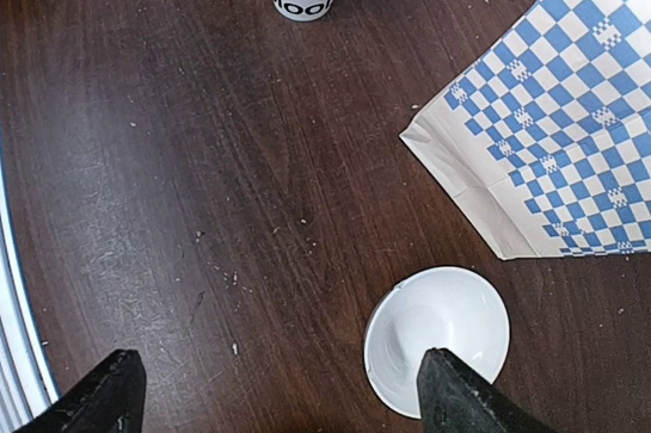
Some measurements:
Which side, left or right, should the arm veer to avoid clipping the white bowl located at (444, 307)? left
Would swinging the camera right bring the white bowl located at (444, 307) closer to the middle of the image? yes
